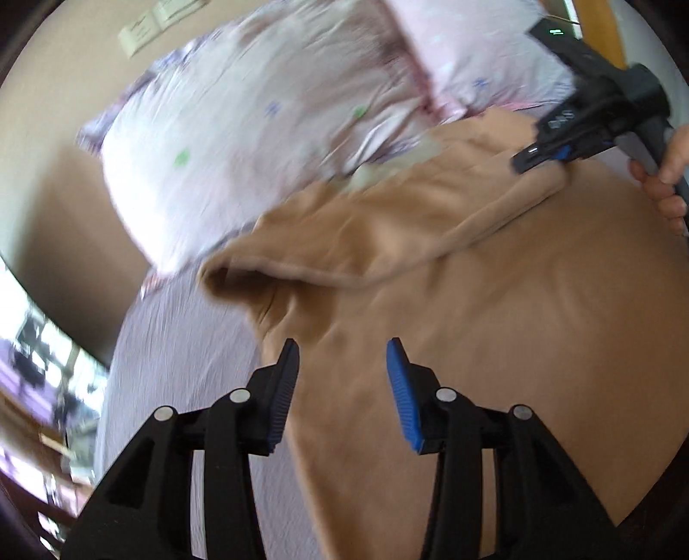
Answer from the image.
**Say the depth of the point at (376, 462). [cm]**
10.9

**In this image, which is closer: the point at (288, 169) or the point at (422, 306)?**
point at (422, 306)

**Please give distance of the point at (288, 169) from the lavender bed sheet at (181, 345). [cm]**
24.0

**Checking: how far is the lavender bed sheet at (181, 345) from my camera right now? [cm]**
24.2

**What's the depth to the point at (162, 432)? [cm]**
5.6

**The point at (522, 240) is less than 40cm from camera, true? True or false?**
True

